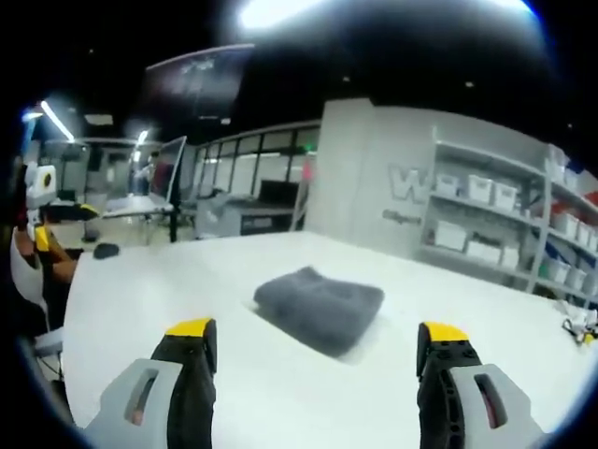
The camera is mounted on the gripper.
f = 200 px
Which one is less deep in the scene, pixel (x=200, y=311) or pixel (x=275, y=147)?

pixel (x=200, y=311)

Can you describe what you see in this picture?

A folded grey towel lies on a white table between two grippers with yellow tips, in a room with storage shelves against a pale wall and glass-fronted areas in the background.

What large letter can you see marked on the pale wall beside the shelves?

There is a large grey letter W on the wall.

Am I right that pixel (x=218, y=267) is closer to the camera than pixel (x=429, y=230), or not? (yes/no)

yes

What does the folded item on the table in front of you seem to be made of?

It seems to be made of soft fabric.

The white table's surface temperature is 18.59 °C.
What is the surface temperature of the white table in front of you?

The white table's surface temperature is 18.59 °C.

